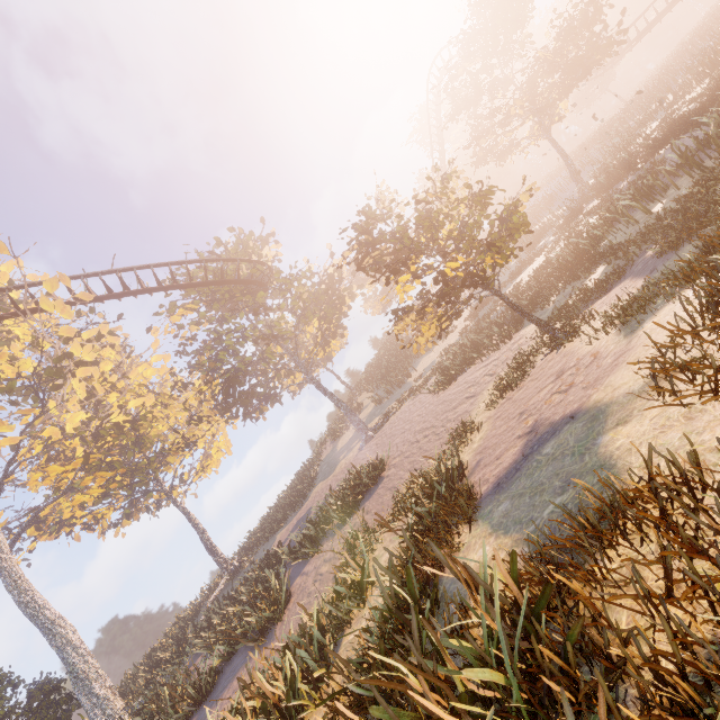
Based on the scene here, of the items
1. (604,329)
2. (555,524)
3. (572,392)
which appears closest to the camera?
(555,524)

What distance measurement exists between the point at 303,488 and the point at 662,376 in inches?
1176

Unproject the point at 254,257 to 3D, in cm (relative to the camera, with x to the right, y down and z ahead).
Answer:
(-875, -856, 2994)

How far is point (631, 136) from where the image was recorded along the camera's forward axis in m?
27.5

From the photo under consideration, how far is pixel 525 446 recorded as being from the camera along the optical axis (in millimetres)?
7055

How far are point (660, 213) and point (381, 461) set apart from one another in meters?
13.3

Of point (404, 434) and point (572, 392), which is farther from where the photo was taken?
point (404, 434)

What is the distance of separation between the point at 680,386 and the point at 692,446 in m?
1.62

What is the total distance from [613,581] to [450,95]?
34.2m

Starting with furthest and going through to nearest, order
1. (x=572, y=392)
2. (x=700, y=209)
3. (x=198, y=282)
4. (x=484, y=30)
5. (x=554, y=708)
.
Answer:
(x=484, y=30), (x=198, y=282), (x=700, y=209), (x=572, y=392), (x=554, y=708)

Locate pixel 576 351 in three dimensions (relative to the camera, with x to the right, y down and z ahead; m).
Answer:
(5.43, -0.21, 9.03)

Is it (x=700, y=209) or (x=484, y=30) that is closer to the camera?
(x=700, y=209)

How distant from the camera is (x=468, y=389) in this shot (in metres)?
15.4

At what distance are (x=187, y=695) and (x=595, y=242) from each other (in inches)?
923

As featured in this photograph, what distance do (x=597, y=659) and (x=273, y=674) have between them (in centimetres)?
815

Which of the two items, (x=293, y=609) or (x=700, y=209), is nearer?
(x=700, y=209)

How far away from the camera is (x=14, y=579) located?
19.3m

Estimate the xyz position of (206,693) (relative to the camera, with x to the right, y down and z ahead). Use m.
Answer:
(-4.90, 10.65, 11.49)

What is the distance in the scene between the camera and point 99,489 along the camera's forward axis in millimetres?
23422

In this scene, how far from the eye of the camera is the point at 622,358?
246 inches

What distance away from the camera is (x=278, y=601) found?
11883 mm

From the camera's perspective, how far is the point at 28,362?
1995cm

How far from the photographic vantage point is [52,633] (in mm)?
18484
